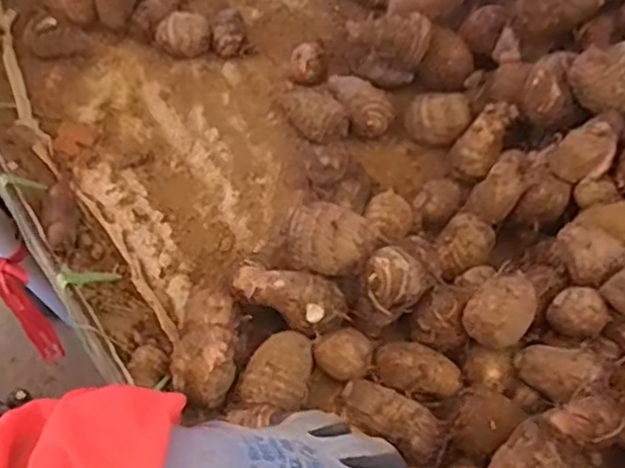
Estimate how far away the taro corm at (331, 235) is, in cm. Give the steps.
Opposite edges: (286, 240), (376, 240)
Real span: about 5.8 cm
Span in pixels = 376 - 286 = 90 px
Focal length: about 710 px
Depth = focal length * real span / span in pixels = 710 * 5.8 / 90 = 45.8 cm
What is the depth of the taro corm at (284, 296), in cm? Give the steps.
Opposite edges: (233, 279), (346, 316)
Real span: about 7.5 cm
Span in pixels = sqrt((346 - 233)^2 + (316 - 279)^2) = 119 px
Depth = focal length * real span / span in pixels = 710 * 7.5 / 119 = 44.7 cm
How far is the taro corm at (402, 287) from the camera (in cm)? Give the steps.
Opposite edges: (427, 244), (359, 316)
Real span: about 6.1 cm
Span in pixels = sqrt((427 - 359)^2 + (316 - 244)^2) = 99 px
Depth = focal length * real span / span in pixels = 710 * 6.1 / 99 = 43.7 cm
